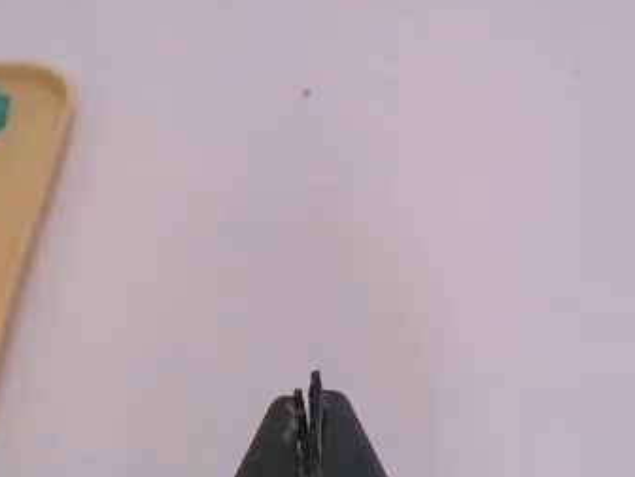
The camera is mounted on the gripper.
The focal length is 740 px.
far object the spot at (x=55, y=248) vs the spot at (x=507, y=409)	the spot at (x=55, y=248)
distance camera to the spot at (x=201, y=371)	0.273 m
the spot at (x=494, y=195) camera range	0.336 m
